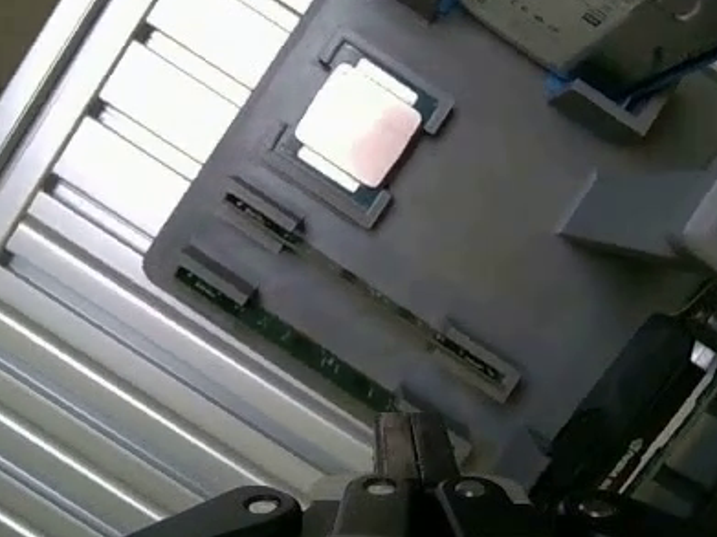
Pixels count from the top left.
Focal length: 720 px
| the square processor aperture needed (inches) | 1.7 |
| camera-to-square processor distance (inches) | 11.7 |
